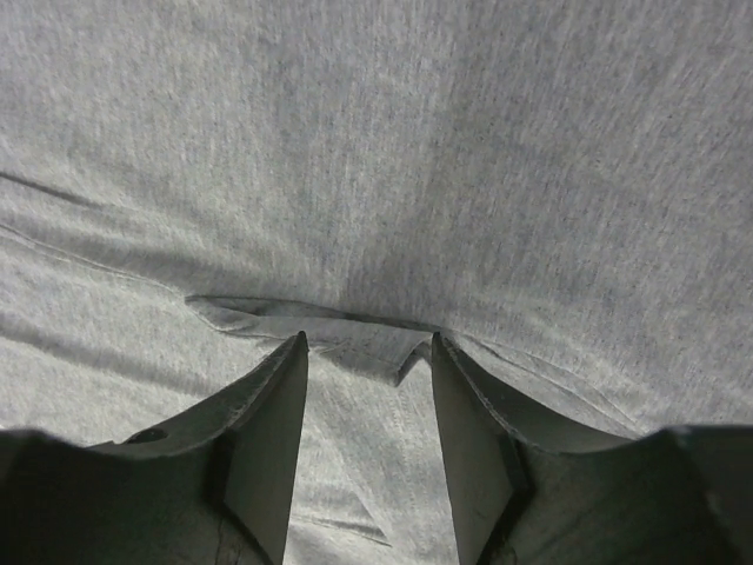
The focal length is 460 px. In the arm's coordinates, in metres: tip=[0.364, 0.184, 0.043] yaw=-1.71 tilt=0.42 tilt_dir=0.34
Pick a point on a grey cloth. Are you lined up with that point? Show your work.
Grey cloth: pixel (515, 177)
Spot straight below the gripper: (384, 300)
Error right in the image ≈ 0.040 m
Error up in the image ≈ 0.050 m
Image right, in the arm's axes = (cos(yaw), sin(yaw)) = (cos(-1.71), sin(-1.71)) = (-0.139, -0.990)
Image up, in the arm's axes = (-sin(yaw), cos(yaw)) = (0.990, -0.139)
Move = error right × image right + error up × image up = 0.040 × (-0.139, -0.990) + 0.050 × (0.990, -0.139) = (0.044, -0.047) m
Target = tip + move = (0.364, 0.184) + (0.044, -0.047) = (0.408, 0.137) m
Length of the move = √(0.044² + (-0.047)²) = 0.064 m
Lined up (within 0.02 m)? 0.064 ≥ 0.02, so no
